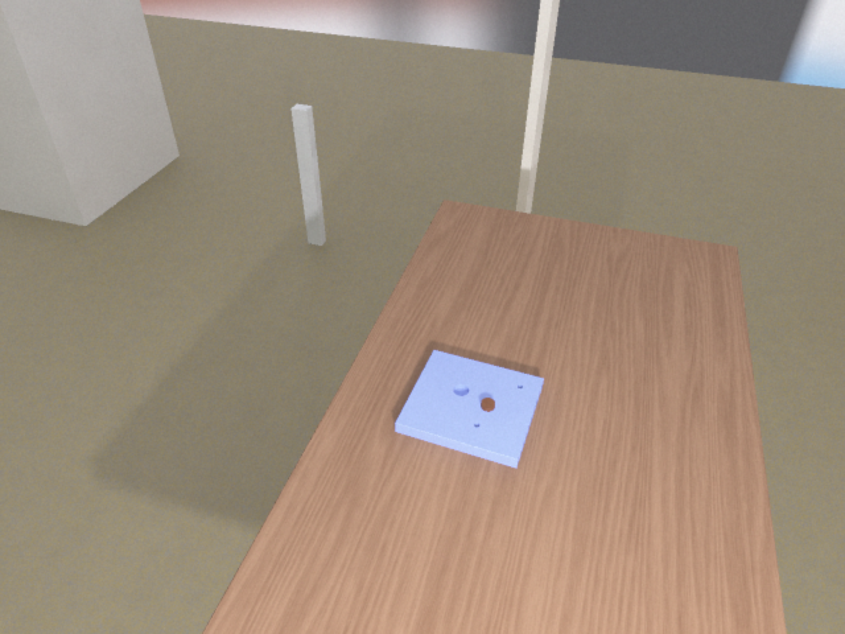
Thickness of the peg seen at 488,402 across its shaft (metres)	0.021
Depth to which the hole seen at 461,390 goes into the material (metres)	0.009
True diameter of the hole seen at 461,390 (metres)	0.024
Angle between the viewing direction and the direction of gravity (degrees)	50
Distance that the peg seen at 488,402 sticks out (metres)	0.008
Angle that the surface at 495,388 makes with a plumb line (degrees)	90
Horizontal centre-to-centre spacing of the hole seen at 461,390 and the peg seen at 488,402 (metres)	0.050
